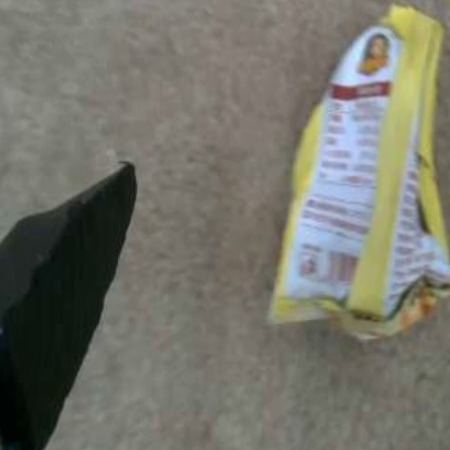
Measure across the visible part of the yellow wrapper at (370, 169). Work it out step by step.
Actual size: about 5.3 cm
Edges: (296, 157), (436, 181)
Size in pixels = sqrt((436 - 296)^2 + (181 - 157)^2) = 142 px
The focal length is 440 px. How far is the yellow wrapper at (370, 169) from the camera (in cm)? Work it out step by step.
Depth = focal length * actual size / size in pixels = 440 * 5.3 / 142 = 16.4 cm
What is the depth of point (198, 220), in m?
0.182
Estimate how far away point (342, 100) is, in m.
0.167
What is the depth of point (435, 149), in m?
0.188
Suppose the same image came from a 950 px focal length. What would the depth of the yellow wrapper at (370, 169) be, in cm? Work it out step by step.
Depth = focal length * actual size / size in pixels = 950 * 5.3 / 142 = 35.5 cm
